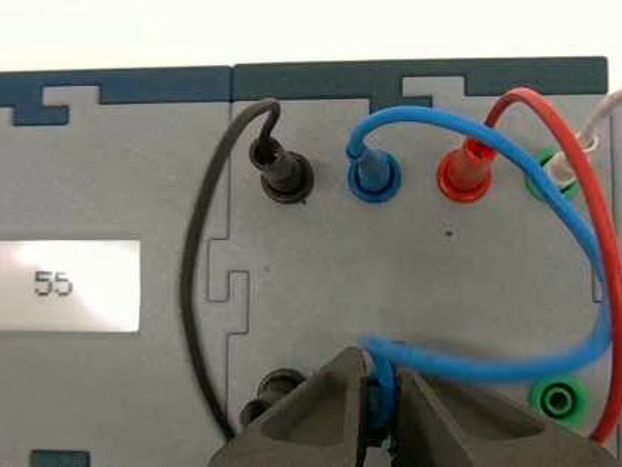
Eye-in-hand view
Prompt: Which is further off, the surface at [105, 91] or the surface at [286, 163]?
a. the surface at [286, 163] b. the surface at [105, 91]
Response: b

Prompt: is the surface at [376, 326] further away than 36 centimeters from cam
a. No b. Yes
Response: a

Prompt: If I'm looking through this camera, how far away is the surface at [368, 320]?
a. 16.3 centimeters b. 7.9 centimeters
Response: a

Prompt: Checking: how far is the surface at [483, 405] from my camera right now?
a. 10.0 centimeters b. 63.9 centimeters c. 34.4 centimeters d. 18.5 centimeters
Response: a

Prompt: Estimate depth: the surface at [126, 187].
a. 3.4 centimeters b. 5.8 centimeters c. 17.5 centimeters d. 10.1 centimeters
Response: c

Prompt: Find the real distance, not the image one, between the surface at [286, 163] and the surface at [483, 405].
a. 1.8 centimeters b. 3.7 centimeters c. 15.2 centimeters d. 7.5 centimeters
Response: d

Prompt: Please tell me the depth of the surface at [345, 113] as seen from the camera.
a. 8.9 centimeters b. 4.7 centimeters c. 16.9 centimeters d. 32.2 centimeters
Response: c

